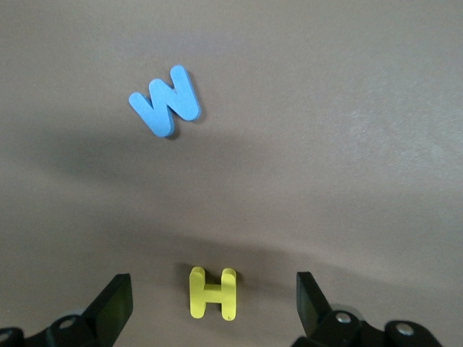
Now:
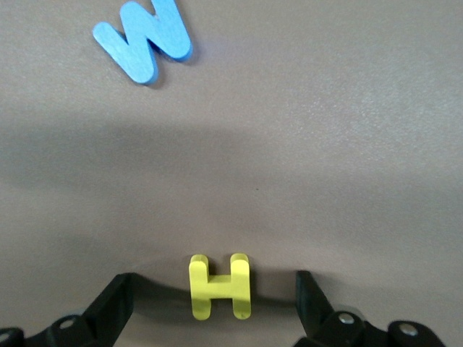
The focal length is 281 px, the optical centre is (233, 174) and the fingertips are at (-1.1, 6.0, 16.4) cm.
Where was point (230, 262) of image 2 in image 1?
[222, 274]
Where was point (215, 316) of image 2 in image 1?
[208, 316]
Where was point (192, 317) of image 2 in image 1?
[190, 315]
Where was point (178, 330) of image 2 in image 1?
[176, 324]
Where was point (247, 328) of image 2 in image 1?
[232, 327]
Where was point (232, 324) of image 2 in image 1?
[221, 324]
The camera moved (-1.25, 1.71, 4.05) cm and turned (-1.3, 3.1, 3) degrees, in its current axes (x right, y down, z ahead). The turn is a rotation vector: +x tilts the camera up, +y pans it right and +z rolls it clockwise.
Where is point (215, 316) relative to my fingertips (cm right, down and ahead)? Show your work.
In image 1: (208, 316)
Lens distortion: small
With the camera's turn undone = (208, 316) rotated by (1.3, -3.1, -3) degrees = (200, 310)
Parallax in x = 200 - 215 = -15 px
Pixels from centre = 200 - 233 = -33 px
Depth = (focal length * move right - pixels from centre * move ahead) / parallax = (281 * (-1.25) - (-33) * 4.05) / (-15) = (-351.25 - (-133.65)) / (-15) = -217.6 / (-15) = 14.5 cm
Right of the camera = (x - centre x) * depth / focal length = (215 - 233) * 14.5 / 281 = -0.9 cm
Down from the camera = (y - centre y) * depth / focal length = (316 - 174) * 14.5 / 281 = 7.3 cm
Offset = (right, down, depth) - fingertips = (-0.9, 7.3, 14.5) - (-1.1, 6.0, 16.4) = (0.2, 1.3, -1.9) cm
Between the fingers? maybe
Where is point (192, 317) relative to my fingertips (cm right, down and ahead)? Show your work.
In image 1: (190, 315)
Lens distortion: small
With the camera's turn undone = (190, 315) rotated by (1.3, -3.1, -3) degrees = (182, 311)
Parallax in x = 182 - 192 = -10 px
Pixels from centre = 182 - 233 = -51 px
Depth = (focal length * move right - pixels from centre * move ahead) / parallax = (281 * (-1.25) - (-51) * 4.05) / (-10) = (-351.25 - (-206.55)) / (-10) = -144.7 / (-10) = 14.5 cm
Right of the camera = (x - centre x) * depth / focal length = (192 - 233) * 14.5 / 281 = -2.1 cm
Down from the camera = (y - centre y) * depth / focal length = (317 - 174) * 14.5 / 281 = 7.4 cm
Offset = (right, down, depth) - fingertips = (-2.1, 7.4, 14.5) - (-1.1, 6.0, 16.4) = (-1.0, 1.4, -1.9) cm
Between the fingers? maybe
